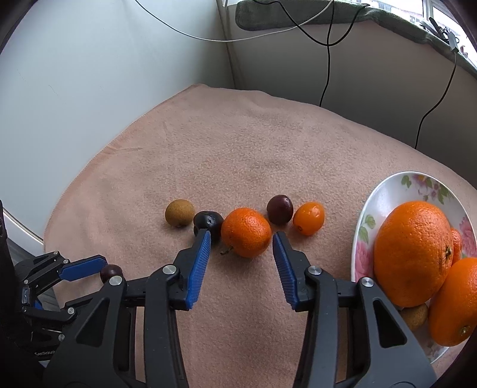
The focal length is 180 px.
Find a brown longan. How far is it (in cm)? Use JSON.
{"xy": [179, 212], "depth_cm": 15.1}
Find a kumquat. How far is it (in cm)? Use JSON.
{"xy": [309, 218], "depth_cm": 12.8}
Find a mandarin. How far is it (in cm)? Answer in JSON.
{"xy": [246, 232], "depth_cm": 11.7}
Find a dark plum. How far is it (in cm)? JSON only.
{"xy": [208, 222], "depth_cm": 13.7}
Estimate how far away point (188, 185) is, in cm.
19.1
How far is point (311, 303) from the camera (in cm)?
6.0
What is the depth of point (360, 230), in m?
0.101
